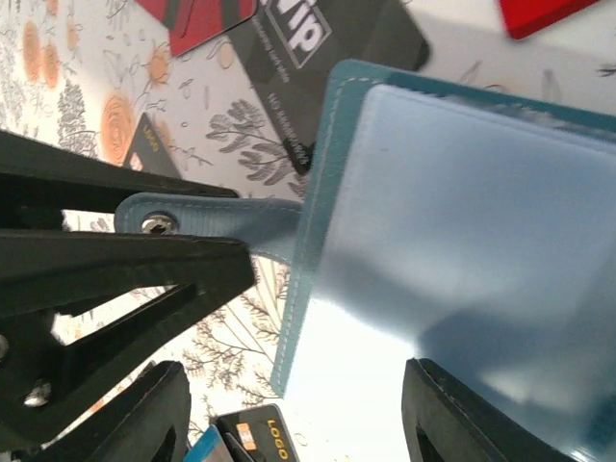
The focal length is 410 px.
> How far is the red card at column 529, row 21 laterally from where the fingertips are, in mm? A rough figure will do. Answer in JSON. Count right as positive.
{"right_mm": 46}
> How far in the gripper's pointing direction does the red card at column 529, row 21 lie beyond the fingertips, in mm? A rough figure will do. Answer in JSON.
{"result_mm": 24}
> If I want the fingers aimed exactly at the black Vip card at column 300, row 36, how do I shift them without going forward, in mm? A rough figure will do. Answer in JSON. Count right and up as positive.
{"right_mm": -1, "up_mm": 72}
> how far do I still have to push forward to be even with the black Vip card at column 300, row 36
Measure in mm. A rough figure will do. Answer in JSON.
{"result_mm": 67}
